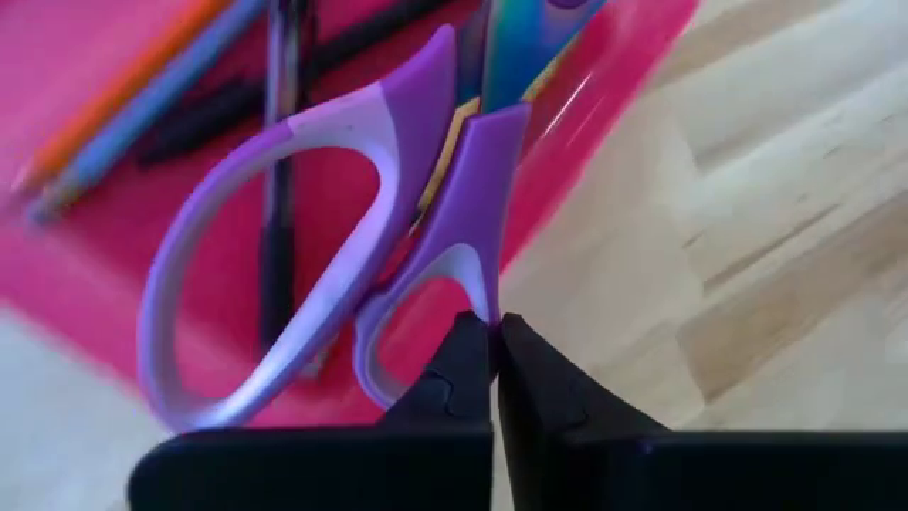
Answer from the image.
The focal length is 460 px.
**After an up-down flip of the picture, where would the teal pencil at (90, 168) sit relative to the scissors at (386, 121): right or left?**
Left.

**Which side of centre would the teal pencil at (90, 168) appear on in a copy of this photo wrongly mirrored left-to-right twice, right or left?**
Left.

**If the teal pencil at (90, 168) were perfectly sharp in this shot, would any blur on the scissors at (386, 121) come from it being behind the focus or in front of the focus?**
In front of the focus.

